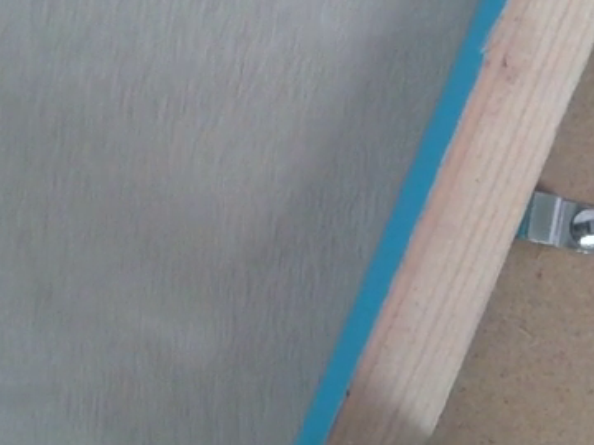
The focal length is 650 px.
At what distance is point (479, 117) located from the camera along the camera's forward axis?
0.089m

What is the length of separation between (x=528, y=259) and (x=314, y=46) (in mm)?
51

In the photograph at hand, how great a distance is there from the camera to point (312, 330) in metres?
0.109

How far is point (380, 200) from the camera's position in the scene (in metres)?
0.110

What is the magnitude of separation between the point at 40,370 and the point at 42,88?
0.151 ft

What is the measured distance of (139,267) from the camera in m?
0.108

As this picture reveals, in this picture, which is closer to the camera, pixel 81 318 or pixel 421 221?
pixel 421 221

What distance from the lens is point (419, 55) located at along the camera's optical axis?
11.1cm

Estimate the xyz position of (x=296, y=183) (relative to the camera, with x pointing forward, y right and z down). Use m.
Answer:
(0.110, 0.000, -0.006)

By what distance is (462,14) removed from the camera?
0.367 ft

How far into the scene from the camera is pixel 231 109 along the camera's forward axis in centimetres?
10.9

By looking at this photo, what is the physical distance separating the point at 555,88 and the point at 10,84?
0.084 metres

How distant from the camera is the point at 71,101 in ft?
0.354

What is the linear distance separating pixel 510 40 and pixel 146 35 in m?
0.058

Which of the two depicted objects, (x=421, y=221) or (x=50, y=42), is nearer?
(x=421, y=221)

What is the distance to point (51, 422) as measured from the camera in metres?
0.107

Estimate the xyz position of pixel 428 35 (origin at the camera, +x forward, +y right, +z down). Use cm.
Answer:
(11.1, 2.3, -3.2)

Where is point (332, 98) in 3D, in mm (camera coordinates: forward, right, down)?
(110, 6, -21)

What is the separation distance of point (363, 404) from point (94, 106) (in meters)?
0.065
